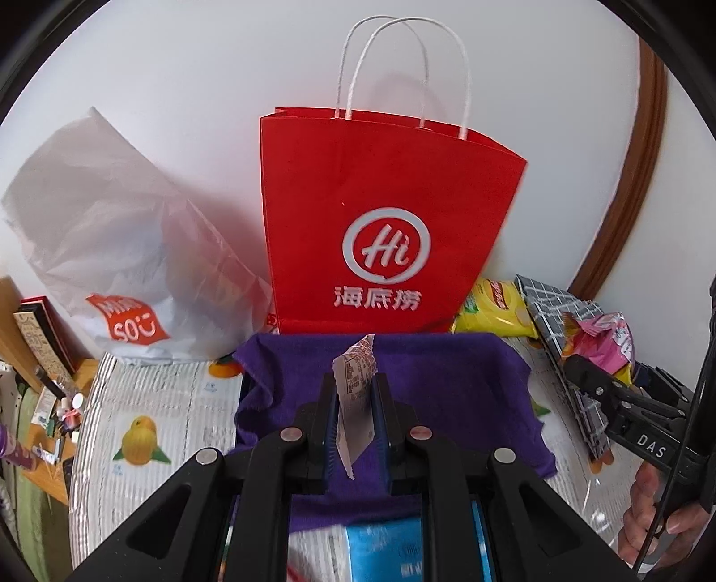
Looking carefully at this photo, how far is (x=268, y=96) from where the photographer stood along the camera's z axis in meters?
0.23

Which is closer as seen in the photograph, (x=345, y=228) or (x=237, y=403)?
(x=345, y=228)

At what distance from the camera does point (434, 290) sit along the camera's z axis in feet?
0.97

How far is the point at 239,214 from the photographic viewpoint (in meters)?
0.32

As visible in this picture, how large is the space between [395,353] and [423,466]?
0.28 m

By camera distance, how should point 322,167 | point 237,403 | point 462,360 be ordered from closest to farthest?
point 322,167
point 237,403
point 462,360

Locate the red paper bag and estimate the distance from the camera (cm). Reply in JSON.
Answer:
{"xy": [385, 224], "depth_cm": 23.4}

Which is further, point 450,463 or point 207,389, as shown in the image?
point 207,389

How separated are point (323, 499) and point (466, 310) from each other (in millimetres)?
299

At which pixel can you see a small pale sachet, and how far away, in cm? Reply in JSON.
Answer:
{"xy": [355, 394], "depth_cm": 11.8}

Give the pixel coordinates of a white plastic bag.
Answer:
[116, 241]

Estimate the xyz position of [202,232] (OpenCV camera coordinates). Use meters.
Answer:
(-0.155, -0.081, 0.245)

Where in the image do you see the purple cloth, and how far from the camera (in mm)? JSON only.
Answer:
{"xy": [447, 394], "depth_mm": 317}

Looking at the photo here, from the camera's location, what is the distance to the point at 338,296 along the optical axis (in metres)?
0.29

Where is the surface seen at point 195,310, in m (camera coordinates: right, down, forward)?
(-0.155, 0.000, 0.240)

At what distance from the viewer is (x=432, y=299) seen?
11.98 inches

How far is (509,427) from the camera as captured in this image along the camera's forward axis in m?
0.28

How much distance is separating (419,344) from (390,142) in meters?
0.24

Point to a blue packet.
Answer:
(385, 555)

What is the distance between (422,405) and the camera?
11.99 inches

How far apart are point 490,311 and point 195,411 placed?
0.42m

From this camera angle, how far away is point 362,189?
0.21 meters
